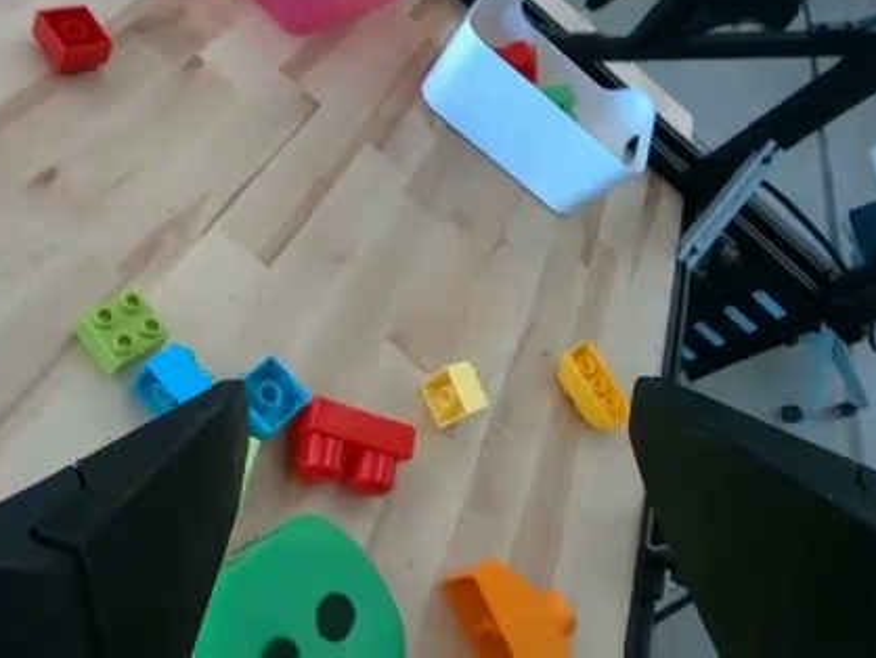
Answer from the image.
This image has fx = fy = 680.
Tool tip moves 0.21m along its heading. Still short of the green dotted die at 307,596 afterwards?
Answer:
no
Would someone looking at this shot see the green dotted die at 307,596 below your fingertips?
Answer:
Yes.
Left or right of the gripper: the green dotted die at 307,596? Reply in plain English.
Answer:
To line up with the green dotted die at 307,596, the gripper must shift left.
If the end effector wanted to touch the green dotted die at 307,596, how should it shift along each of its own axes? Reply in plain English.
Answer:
In the gripper's own frame, the offset from the fingertips to the green dotted die at 307,596 is 0.040m to the left, 0.144m down and 0.106m forward.
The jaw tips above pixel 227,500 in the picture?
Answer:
Yes.
